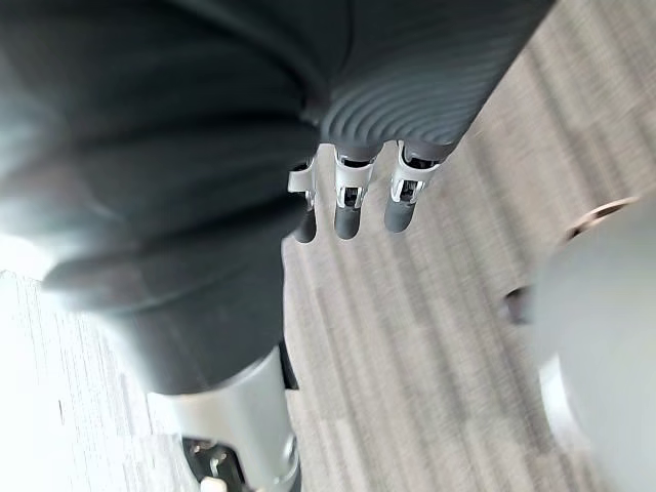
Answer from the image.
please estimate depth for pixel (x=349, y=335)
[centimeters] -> Pixel (x=349, y=335) sits about 67.9 centimeters away.
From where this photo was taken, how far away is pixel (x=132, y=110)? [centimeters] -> 4.2 centimeters, roughly.
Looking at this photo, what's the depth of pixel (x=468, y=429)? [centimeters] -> Maybe 56.4 centimeters.
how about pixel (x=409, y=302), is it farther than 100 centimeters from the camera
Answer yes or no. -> no
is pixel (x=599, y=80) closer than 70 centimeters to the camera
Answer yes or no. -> yes
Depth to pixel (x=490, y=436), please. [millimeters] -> Its depth is about 546 millimeters.
